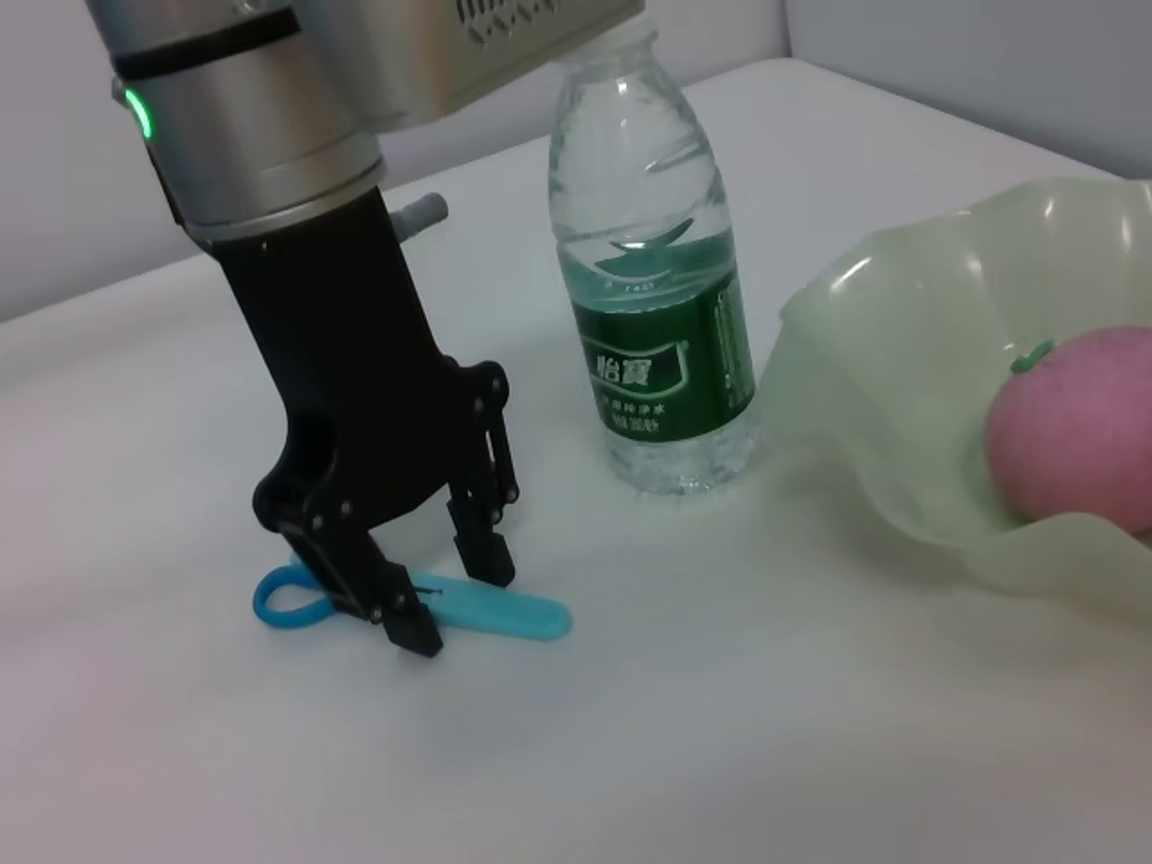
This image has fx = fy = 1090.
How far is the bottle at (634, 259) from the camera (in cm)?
36.1
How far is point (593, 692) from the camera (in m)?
0.334
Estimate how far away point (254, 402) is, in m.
0.532
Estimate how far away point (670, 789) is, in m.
0.299
